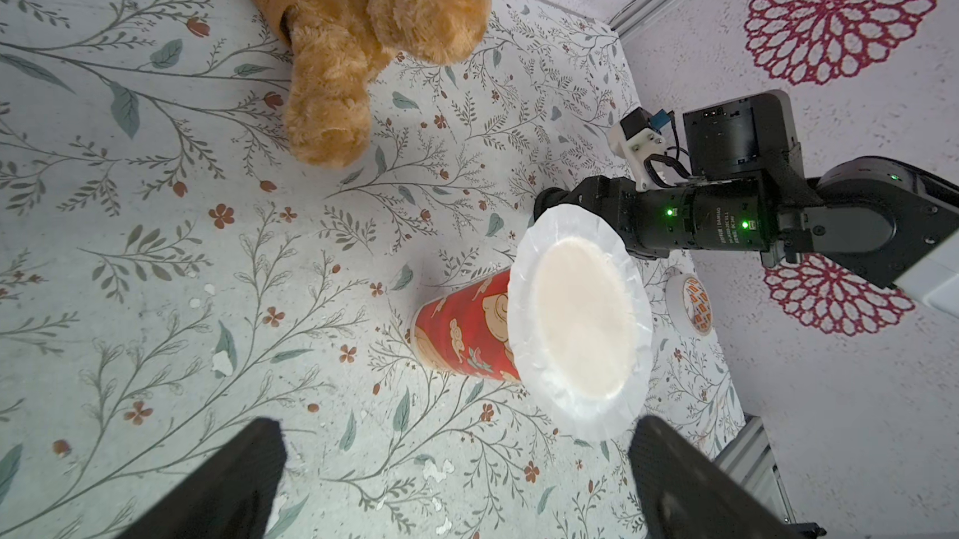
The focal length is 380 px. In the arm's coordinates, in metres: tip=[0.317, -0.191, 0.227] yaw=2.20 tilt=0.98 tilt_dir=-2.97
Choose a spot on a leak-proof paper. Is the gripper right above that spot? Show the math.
Leak-proof paper: at (580, 319)
Where the gripper would land: (290, 399)
Gap right in the picture ≈ 0.114 m
Gap up in the picture ≈ 0.042 m
Picture right, in the arm's axes = (cos(yaw), sin(yaw)) = (cos(2.20), sin(2.20)) = (-0.589, 0.808)
Picture up, in the arm's axes = (-sin(yaw), cos(yaw)) = (-0.808, -0.589)
Move = gap right × picture right + gap up × picture up = 0.114 × (-0.589, 0.808) + 0.042 × (-0.808, -0.589) = (-0.101, 0.067) m
New position = tip + move = (0.317, -0.191) + (-0.101, 0.067) = (0.216, -0.124) m
Distance to move = √((-0.101)² + 0.067²) = 0.121 m
Lined up (within 0.02 m)? 0.121 ≥ 0.02, so no
